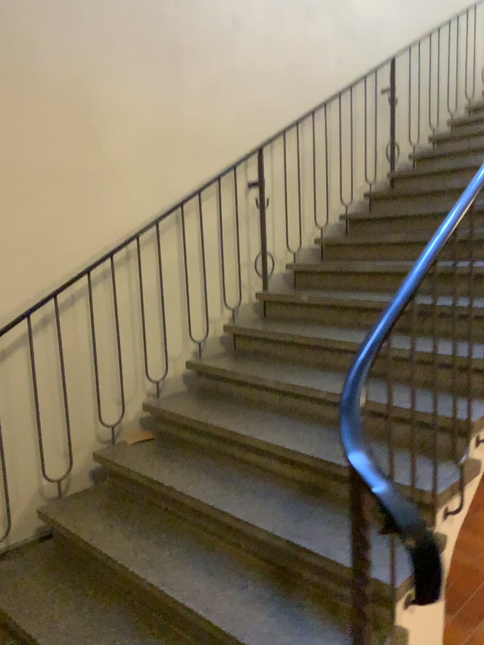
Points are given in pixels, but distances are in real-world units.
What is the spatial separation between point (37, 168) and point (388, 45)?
329cm

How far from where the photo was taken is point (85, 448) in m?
2.83

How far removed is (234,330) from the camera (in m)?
3.26

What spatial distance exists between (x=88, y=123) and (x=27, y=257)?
2.48 feet

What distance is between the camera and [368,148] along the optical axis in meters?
4.41

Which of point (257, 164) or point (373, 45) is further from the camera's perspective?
point (373, 45)

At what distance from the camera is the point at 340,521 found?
71.6 inches

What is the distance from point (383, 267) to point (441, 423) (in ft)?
4.09

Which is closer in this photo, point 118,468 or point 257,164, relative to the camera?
point 118,468

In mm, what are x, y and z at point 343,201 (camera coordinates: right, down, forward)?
(811, -907, 4258)

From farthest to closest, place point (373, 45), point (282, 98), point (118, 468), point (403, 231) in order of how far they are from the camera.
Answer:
point (373, 45) > point (282, 98) > point (403, 231) > point (118, 468)

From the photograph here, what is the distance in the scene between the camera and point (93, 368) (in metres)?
2.83

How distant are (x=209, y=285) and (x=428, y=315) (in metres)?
1.49

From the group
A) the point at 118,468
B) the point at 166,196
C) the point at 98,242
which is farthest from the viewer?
the point at 166,196

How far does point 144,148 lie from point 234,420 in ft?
5.15

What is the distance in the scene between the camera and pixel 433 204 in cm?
362

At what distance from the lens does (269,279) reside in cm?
365

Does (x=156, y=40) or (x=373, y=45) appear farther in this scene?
(x=373, y=45)

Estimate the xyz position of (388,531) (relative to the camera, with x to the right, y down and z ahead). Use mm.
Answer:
(396, 582, 1439)

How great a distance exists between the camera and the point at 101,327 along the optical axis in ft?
9.35

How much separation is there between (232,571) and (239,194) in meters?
2.34

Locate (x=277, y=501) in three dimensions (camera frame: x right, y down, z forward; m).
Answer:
(0.14, 0.70, 2.01)

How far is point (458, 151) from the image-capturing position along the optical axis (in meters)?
3.98
